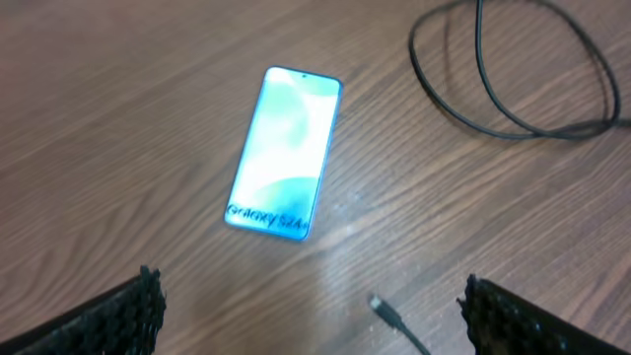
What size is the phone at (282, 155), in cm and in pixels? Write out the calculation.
Physical span ≈ 15.7 cm
Edges: (265, 232), (303, 71)
Span in pixels = √((303 − 265)² + (232 − 71)²) = 165 px
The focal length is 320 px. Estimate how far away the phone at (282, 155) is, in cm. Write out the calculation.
Distance = focal length × physical span ÷ span in pixels = 320 × 15.7 ÷ 165 = 30.4 cm
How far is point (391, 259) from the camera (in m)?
0.279
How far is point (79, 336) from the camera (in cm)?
6.4
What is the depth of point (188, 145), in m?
0.301
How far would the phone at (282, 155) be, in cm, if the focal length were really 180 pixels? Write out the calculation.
Distance = focal length × physical span ÷ span in pixels = 180 × 15.7 ÷ 165 = 17.1 cm
